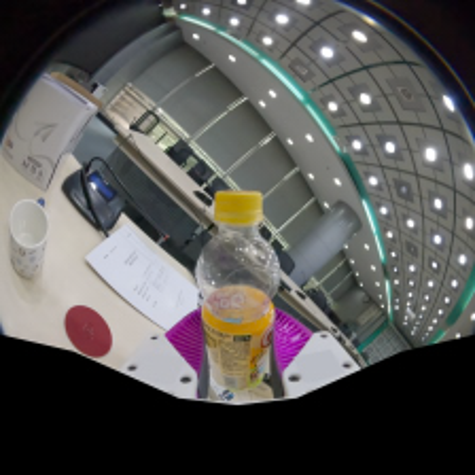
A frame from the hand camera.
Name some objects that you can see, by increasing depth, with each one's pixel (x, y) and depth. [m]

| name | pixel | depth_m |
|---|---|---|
| white printed paper | [143, 278] | 0.385 |
| black electronic device | [109, 206] | 0.396 |
| black electronic device | [202, 196] | 1.702 |
| black chair | [287, 264] | 3.566 |
| black chair | [181, 151] | 3.823 |
| black chair | [319, 297] | 3.960 |
| black chair | [200, 172] | 4.412 |
| black chair | [217, 185] | 4.836 |
| black chair | [344, 329] | 5.998 |
| black chair | [264, 232] | 6.172 |
| black chair | [276, 247] | 6.704 |

